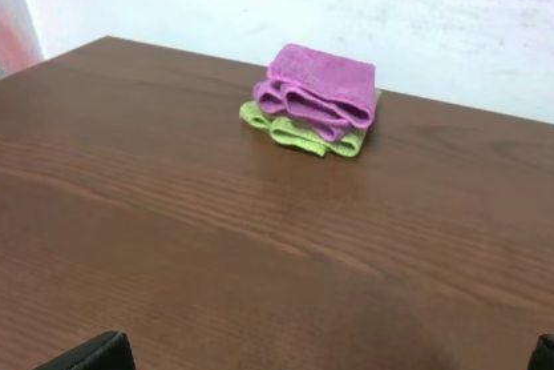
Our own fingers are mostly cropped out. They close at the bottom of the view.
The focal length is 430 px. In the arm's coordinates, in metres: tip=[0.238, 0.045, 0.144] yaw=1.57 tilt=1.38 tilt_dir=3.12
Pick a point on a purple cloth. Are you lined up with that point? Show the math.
Purple cloth: pixel (316, 89)
Going straight down, the gripper lands: below the picture
Error right in the picture ≈ -0.004 m
Error up in the picture ≈ 0.357 m
Picture right, in the arm's axes = (cos(yaw), sin(yaw)) = (cos(1.57), sin(1.57)) = (0.001, 1.000)
Picture up, in the arm's axes = (-sin(yaw), cos(yaw)) = (-1.000, 0.001)
Move = error right * picture right + error up * picture up = -0.004 * (0.001, 1.000) + 0.357 * (-1.000, 0.001) = (-0.357, -0.004) m
Goal = tip + move = (0.238, 0.045) + (-0.357, -0.004) = (-0.119, 0.041) m
Distance to move = sqrt((-0.357)^2 + (-0.004)^2) = 0.357 m
Lined up (within 0.02 m)? 0.357 >= 0.02, so no
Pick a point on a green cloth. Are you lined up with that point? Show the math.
Green cloth: pixel (290, 132)
Going straight down, the gripper lands: below the picture
Error right in the picture ≈ -0.028 m
Error up in the picture ≈ 0.345 m
Picture right, in the arm's axes = (cos(yaw), sin(yaw)) = (cos(1.57), sin(1.57)) = (0.001, 1.000)
Picture up, in the arm's axes = (-sin(yaw), cos(yaw)) = (-1.000, 0.001)
Move = error right * picture right + error up * picture up = -0.028 * (0.001, 1.000) + 0.345 * (-1.000, 0.001) = (-0.345, -0.028) m
Goal = tip + move = (0.238, 0.045) + (-0.345, -0.028) = (-0.107, 0.017) m
Distance to move = sqrt((-0.345)^2 + (-0.028)^2) = 0.346 m
Lined up (within 0.02 m)? 0.346 >= 0.02, so no
